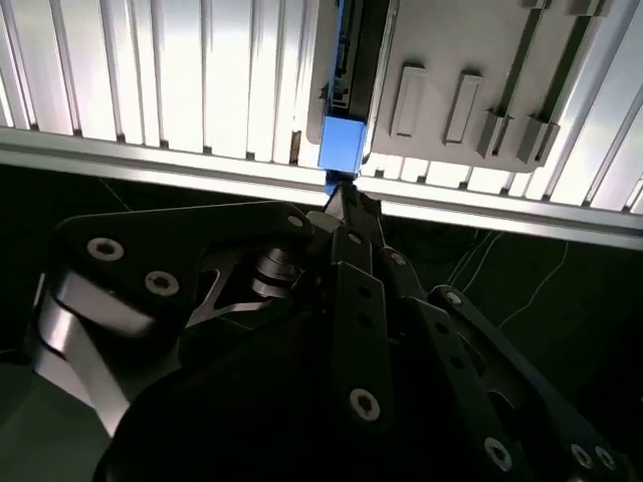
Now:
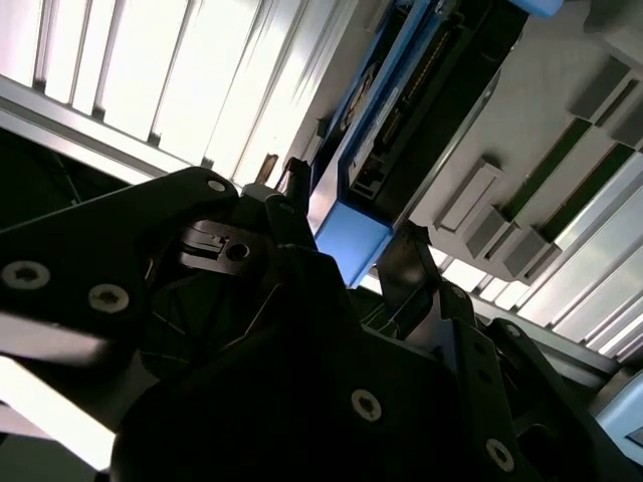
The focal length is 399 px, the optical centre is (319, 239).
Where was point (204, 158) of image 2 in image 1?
[247, 152]
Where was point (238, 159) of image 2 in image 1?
[272, 144]
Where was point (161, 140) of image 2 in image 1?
[212, 148]
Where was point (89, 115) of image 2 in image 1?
[158, 147]
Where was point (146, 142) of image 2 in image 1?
[202, 153]
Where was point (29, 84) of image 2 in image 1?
[114, 139]
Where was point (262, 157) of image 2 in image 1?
[289, 136]
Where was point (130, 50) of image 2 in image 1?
[172, 89]
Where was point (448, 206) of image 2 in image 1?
[448, 123]
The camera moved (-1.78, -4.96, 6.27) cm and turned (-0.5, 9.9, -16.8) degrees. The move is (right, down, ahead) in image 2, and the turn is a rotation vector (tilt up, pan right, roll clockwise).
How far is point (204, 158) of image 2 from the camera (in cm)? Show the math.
Same point in image 1: (247, 152)
Lens distortion: small
Corrected for the turn = (247, 152) rotated by (0.5, -9.9, 16.8) degrees = (204, 116)
Shift in y = 116 − 158 = -42 px
Pixels from centre = 116 − 239 = -123 px
Depth = (focal length × move down − pixels from centre × move ahead) ÷ shift = (399 × (-4.96) − (-123) × 6.27) ÷ (-42) = (-1979.04 − (-771.21)) ÷ (-42) = -1207.83 ÷ (-42) = 28.8 cm
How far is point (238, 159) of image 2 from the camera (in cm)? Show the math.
Same point in image 1: (272, 144)
Lens distortion: small
Corrected for the turn = (272, 144) rotated by (0.5, -9.9, 16.8) degrees = (232, 117)
Shift in y = 117 − 159 = -42 px
Pixels from centre = 117 − 239 = -122 px
Depth = (focal length × move down − pixels from centre × move ahead) ÷ shift = (399 × (-4.96) − (-122) × 6.27) ÷ (-42) = (-1979.04 − (-764.94)) ÷ (-42) = -1214.1 ÷ (-42) = 28.9 cm
